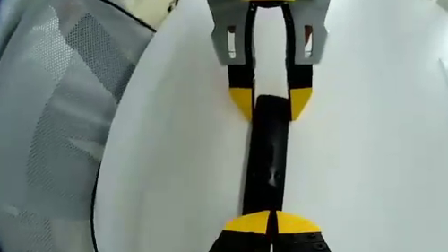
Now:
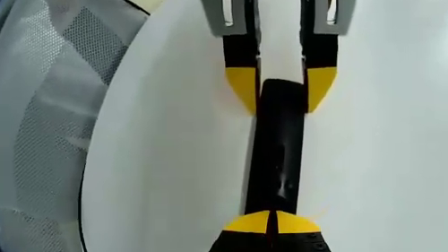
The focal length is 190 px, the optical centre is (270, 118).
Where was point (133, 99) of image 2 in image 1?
[144, 108]
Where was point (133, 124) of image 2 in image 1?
[145, 130]
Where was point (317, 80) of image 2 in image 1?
[298, 97]
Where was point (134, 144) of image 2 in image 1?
[147, 148]
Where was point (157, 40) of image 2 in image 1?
[163, 57]
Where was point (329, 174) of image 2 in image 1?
[311, 170]
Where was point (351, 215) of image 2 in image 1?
[332, 205]
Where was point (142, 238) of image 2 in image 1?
[153, 230]
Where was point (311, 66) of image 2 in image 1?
[293, 88]
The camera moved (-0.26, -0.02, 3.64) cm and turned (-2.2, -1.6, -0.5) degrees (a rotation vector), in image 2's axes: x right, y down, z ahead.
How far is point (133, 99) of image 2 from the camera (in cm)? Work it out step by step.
In image 1: (144, 108)
Lens distortion: too large to triangulate
Estimated depth ≈ 16.4 cm
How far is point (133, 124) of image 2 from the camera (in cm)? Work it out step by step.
In image 1: (145, 130)
Lens distortion: too large to triangulate
Estimated depth ≈ 15.5 cm
